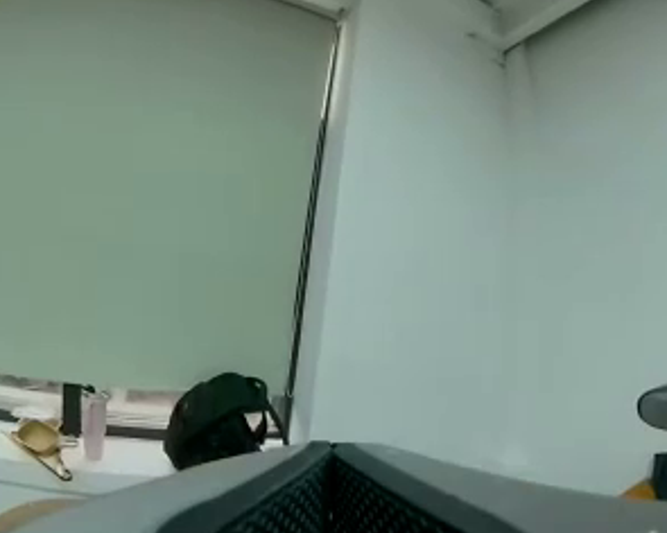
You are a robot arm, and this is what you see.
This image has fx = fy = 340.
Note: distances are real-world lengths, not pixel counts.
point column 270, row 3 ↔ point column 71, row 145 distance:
1.16 metres
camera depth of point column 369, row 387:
1.33 metres
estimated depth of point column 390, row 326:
1.39 metres
